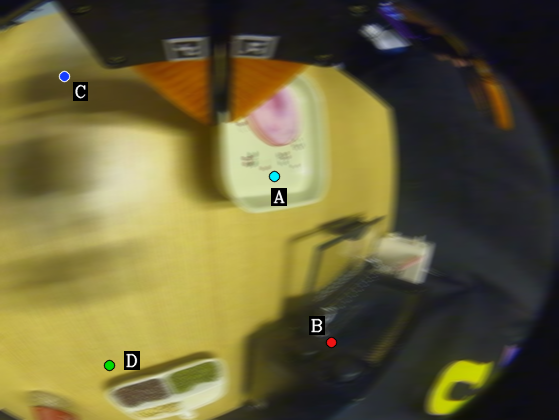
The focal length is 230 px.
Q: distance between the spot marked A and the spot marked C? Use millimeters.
196
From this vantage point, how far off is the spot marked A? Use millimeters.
194
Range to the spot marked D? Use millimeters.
121
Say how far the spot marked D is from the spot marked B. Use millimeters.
266
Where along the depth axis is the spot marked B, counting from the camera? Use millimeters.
249
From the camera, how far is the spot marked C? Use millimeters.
73
